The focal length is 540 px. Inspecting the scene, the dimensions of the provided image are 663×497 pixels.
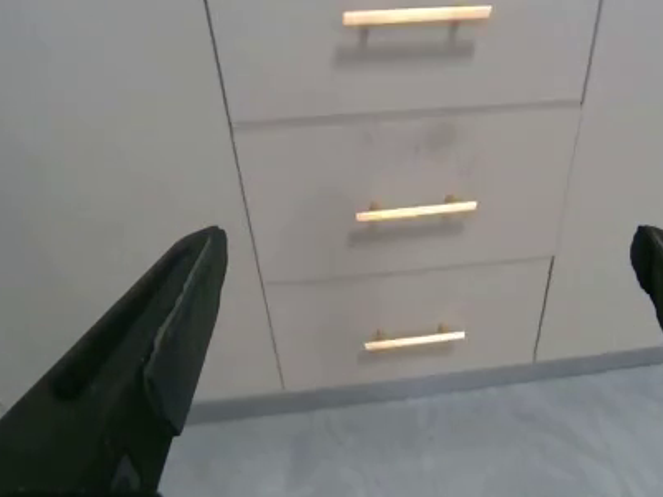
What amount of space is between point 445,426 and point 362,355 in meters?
0.194

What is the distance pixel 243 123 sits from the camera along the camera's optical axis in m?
0.594

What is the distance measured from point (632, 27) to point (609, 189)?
0.670ft

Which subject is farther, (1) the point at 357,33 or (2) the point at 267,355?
(2) the point at 267,355

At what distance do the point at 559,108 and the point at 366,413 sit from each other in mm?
556

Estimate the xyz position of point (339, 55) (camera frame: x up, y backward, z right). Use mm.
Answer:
(199, -560, 10)

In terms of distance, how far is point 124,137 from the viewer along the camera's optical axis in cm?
59.5

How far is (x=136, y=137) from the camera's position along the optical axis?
59.5 cm

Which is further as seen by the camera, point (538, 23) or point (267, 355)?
point (267, 355)

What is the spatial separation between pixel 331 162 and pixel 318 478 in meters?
0.479

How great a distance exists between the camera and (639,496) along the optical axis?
73.6 cm

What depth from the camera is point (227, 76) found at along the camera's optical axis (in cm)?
56.5

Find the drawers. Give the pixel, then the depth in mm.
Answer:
(412, 172), 640 mm

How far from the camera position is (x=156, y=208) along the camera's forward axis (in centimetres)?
64.4

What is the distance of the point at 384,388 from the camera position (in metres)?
0.893

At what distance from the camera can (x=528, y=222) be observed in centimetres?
69.4

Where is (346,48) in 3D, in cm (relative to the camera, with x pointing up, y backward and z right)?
(20.5, -55.6, 1.7)
